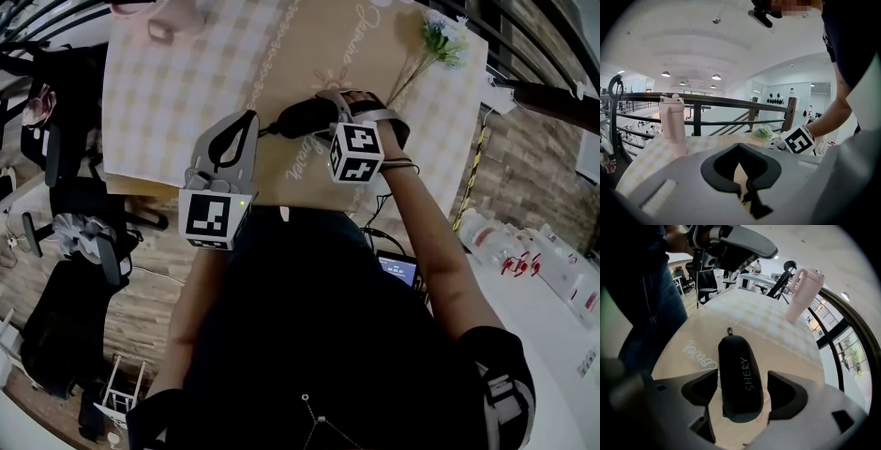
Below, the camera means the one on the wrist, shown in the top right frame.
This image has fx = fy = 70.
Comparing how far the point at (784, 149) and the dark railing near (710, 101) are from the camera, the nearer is the point at (784, 149).
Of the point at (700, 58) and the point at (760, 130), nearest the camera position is the point at (760, 130).
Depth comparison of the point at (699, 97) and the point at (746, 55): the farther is the point at (746, 55).
